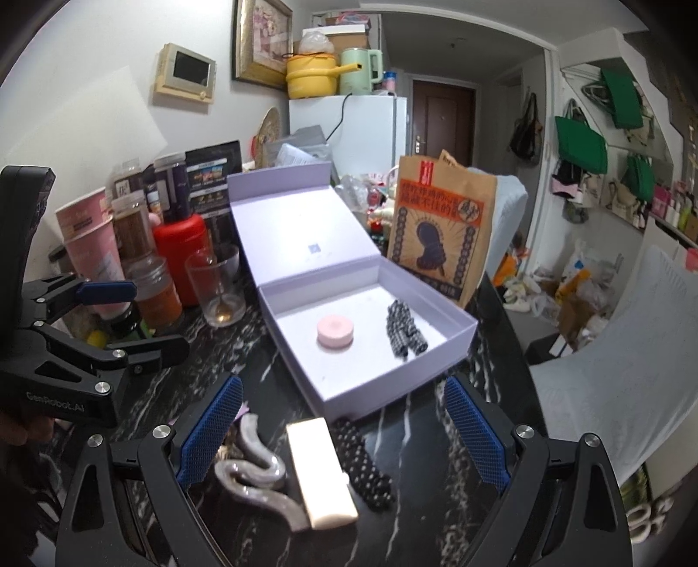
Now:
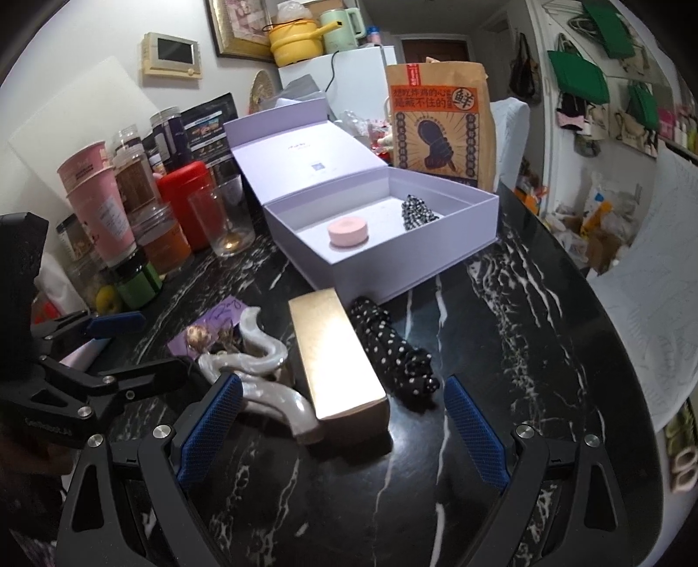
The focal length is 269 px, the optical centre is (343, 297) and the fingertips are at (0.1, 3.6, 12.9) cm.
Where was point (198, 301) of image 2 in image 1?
[192, 375]
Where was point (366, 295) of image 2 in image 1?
[347, 415]
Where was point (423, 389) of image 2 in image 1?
[383, 502]
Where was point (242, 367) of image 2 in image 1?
[248, 474]
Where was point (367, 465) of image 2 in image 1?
[338, 546]
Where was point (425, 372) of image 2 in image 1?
[386, 491]
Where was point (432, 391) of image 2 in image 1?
[389, 503]
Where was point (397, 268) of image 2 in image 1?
[376, 392]
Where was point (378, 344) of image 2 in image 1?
[354, 466]
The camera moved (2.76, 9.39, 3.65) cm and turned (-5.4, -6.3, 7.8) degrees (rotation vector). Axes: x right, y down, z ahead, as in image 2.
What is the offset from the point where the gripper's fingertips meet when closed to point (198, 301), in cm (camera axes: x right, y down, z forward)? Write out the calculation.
Same point in image 1: (192, 375)
Lens distortion: too large to triangulate
Estimated depth: about 30.5 cm
Right of the camera: about -18.3 cm
Down from the camera: about 0.4 cm
Offset = (right, down, depth) - fingertips = (-18.3, 0.4, 30.5) - (0.1, 3.6, 12.9) = (-18.4, -3.2, 17.6) cm
Between the fingers? no
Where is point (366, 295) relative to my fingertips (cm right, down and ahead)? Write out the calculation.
Same point in image 1: (347, 415)
Lens distortion: too large to triangulate
Estimated depth: about 22.6 cm
Right of the camera = (x - centre x) * depth / focal length = (366 - 343) * 22.6 / 269 = 1.9 cm
Down from the camera = (y - centre y) * depth / focal length = (295 - 297) * 22.6 / 269 = -0.2 cm
Offset = (right, down, depth) - fingertips = (1.9, -0.2, 22.6) - (0.1, 3.6, 12.9) = (1.8, -3.8, 9.7) cm
Between the fingers? no
